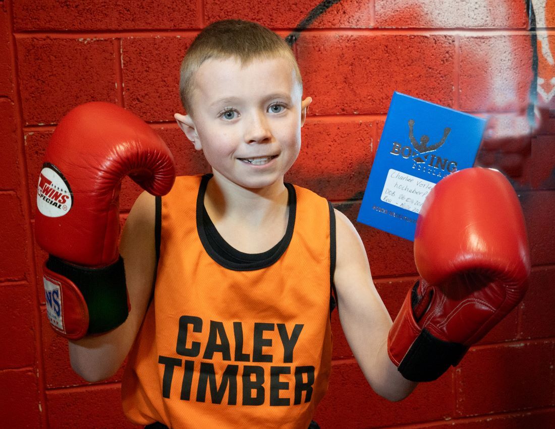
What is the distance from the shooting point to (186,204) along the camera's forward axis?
1.09 m

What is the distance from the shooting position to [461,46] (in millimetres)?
1580

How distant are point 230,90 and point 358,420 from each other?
1247 mm

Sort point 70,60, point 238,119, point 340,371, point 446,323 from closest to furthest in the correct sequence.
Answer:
point 446,323, point 238,119, point 70,60, point 340,371

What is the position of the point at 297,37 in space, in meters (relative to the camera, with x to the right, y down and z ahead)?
(0.06, -0.50, 1.49)

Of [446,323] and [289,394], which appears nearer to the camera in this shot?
[446,323]

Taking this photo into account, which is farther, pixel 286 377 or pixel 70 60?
pixel 70 60

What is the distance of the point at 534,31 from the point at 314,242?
42.9 inches

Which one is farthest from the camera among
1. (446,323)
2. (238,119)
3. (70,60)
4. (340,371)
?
(340,371)

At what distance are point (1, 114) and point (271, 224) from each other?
83 cm

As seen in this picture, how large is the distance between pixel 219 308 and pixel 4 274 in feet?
2.58

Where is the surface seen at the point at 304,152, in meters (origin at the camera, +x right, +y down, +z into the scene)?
(0.08, -0.18, 1.54)

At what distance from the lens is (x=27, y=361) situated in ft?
4.99

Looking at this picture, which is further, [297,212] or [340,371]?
[340,371]

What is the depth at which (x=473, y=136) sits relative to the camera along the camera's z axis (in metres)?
1.55

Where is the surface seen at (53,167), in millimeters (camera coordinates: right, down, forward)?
(-371, -79, 871)

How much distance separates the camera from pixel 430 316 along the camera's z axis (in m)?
0.84

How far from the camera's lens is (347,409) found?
5.62 feet

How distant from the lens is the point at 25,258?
1.47 metres

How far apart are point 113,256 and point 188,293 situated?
19 cm

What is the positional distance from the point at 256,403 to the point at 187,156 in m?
0.74

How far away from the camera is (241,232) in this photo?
3.57 feet

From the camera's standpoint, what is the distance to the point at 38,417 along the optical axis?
155 cm
